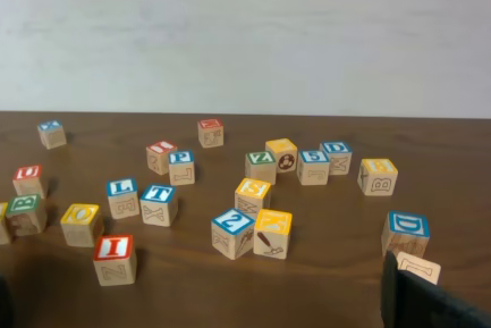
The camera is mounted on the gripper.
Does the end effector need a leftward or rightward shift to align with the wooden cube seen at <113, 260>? Left
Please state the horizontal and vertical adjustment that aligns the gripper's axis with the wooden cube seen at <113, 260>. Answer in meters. 0.067 meters to the left and 0.117 meters down
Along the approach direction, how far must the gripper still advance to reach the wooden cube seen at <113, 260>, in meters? 0.171 meters
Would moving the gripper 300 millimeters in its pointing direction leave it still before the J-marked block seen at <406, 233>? No
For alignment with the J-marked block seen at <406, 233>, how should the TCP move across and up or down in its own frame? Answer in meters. 0.182 meters to the right and 0.106 meters down
